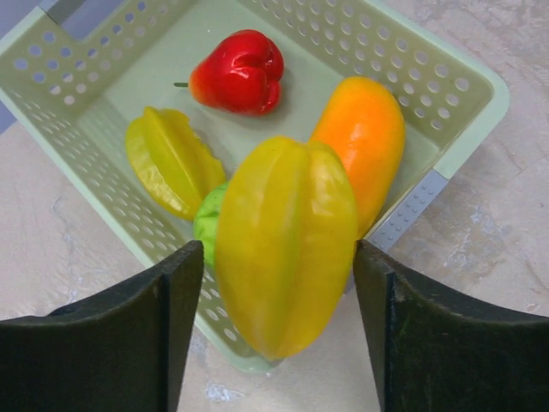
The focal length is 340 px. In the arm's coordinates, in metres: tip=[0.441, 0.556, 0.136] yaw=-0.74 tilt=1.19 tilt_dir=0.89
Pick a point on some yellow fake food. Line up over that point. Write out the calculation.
Yellow fake food: pixel (286, 235)
Going straight down, the gripper lands at: (277, 246)
Gap right in the picture ~ 0.008 m
Gap up in the picture ~ -0.001 m
Picture right, in the arm's axes = (cos(yaw), sin(yaw)) = (cos(-0.74), sin(-0.74)) = (0.738, -0.674)
Picture up, in the arm's axes = (-sin(yaw), cos(yaw)) = (0.674, 0.738)
Move = gap right * picture right + gap up * picture up = 0.008 * (0.738, -0.674) + (-0.001) * (0.674, 0.738) = (0.005, -0.006) m
Target = tip + move = (0.441, 0.556) + (0.005, -0.006) = (0.446, 0.550) m
Length of the move = sqrt(0.005**2 + (-0.006)**2) = 0.008 m
Lined up before the move (within 0.02 m)? 0.008 < 0.02, so yes
